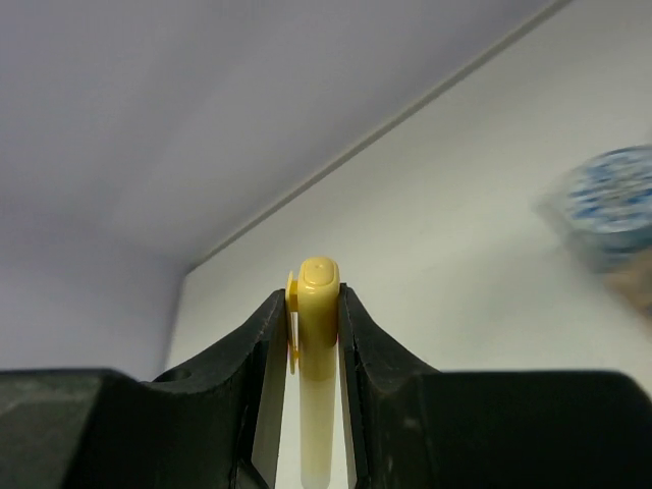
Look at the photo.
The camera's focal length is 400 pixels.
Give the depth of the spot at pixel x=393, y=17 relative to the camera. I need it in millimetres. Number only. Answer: 491
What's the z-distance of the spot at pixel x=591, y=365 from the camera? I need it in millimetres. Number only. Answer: 295
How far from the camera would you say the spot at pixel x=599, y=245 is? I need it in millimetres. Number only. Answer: 263
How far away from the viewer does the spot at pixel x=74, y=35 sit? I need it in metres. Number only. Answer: 0.501
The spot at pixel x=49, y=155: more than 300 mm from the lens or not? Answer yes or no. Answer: Yes.
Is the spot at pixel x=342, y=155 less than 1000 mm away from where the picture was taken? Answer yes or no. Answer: Yes.
